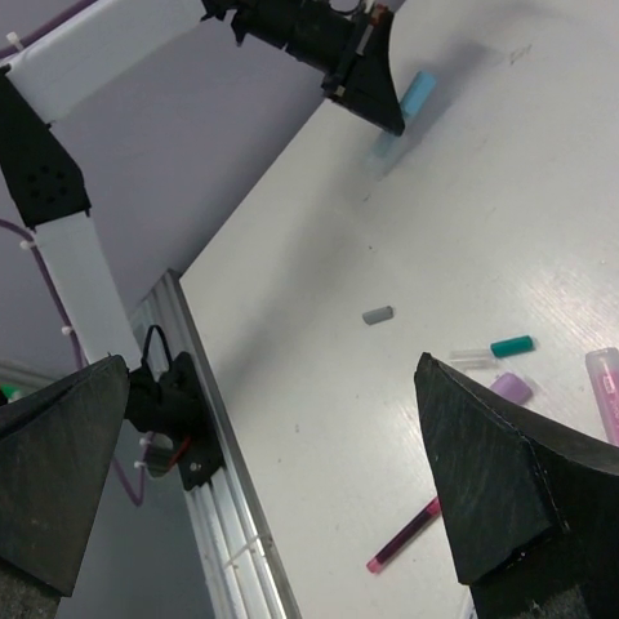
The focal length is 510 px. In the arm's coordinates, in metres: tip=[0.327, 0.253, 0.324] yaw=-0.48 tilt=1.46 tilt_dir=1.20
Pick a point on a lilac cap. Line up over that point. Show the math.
Lilac cap: at (511, 387)
Where the gripper would land: (586, 508)
Gap right in the image ~ -0.027 m
Gap up in the image ~ 0.092 m
Image right, in the arm's axes = (cos(yaw), sin(yaw)) = (cos(-0.48), sin(-0.48)) = (0.887, -0.462)
Image up, in the arm's axes = (-sin(yaw), cos(yaw)) = (0.462, 0.887)
Move = gap right * image right + gap up * image up = -0.027 * (0.887, -0.462) + 0.092 * (0.462, 0.887) = (0.019, 0.094) m
Goal = tip + move = (0.327, 0.253) + (0.019, 0.094) = (0.346, 0.347) m
Distance to move = sqrt(0.019**2 + 0.094**2) = 0.096 m
Lined up already (within 0.02 m)? 0.096 >= 0.02, so no
